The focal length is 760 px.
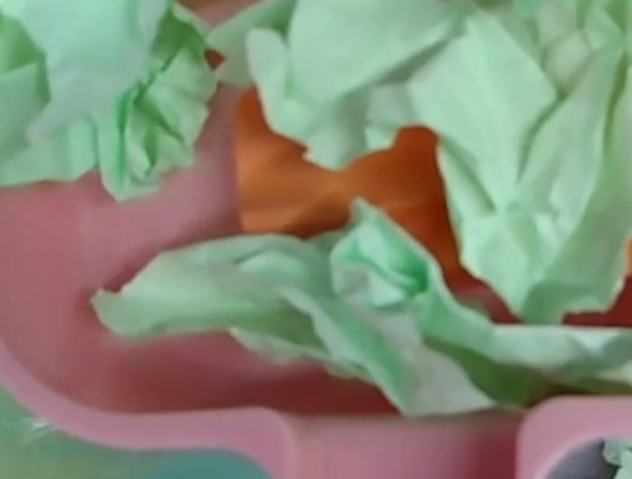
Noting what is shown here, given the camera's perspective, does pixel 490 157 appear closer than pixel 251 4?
Yes

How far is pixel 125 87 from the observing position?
0.106m

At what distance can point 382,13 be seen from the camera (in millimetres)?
91

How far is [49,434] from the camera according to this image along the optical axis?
229mm

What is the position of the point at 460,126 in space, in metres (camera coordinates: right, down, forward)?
(0.016, -0.013, 0.085)

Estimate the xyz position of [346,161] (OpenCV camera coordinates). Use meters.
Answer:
(0.004, -0.010, 0.097)

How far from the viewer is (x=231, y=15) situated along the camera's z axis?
0.343ft

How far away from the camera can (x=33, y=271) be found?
106 mm

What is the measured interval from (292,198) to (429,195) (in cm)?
1.9

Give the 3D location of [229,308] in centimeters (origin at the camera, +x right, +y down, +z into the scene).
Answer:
(-1.2, 0.9, 10.4)

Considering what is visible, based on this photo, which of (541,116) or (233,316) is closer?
(541,116)

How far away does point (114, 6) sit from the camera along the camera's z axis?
0.333ft

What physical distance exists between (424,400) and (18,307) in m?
0.056

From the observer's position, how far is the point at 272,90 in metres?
0.097

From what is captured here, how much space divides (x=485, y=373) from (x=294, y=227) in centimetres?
3.4

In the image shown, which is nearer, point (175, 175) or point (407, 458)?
point (407, 458)

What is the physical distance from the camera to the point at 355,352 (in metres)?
0.093

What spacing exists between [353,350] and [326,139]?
0.027 meters

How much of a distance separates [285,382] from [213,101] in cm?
4.5

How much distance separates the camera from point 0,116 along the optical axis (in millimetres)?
99
